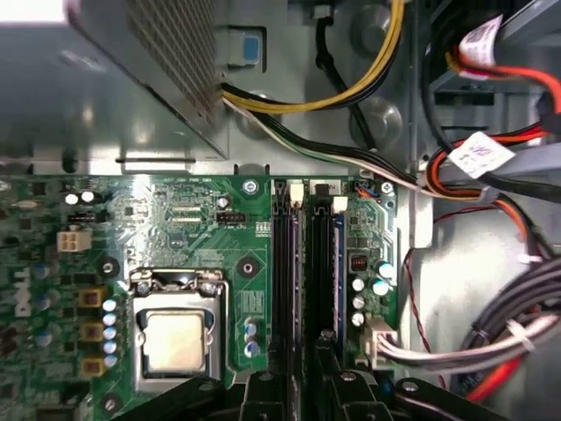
As seen in the photo, which lies farther from the camera: pixel column 88, row 224 or pixel column 489, row 143?
Pixel column 88, row 224 is the more distant one.
closest to cam between pixel column 332, row 168 and pixel column 536, row 276?
Pixel column 536, row 276 is nearer the lens.
How far away does pixel column 448, row 299 sit from the point where this was shot?
It's about 8.1 inches away.
Let me know the depth of pixel column 515, row 119.
Its depth is about 7.7 inches.
What's the depth to pixel column 335, row 180?
Roughly 7.4 inches from the viewpoint.
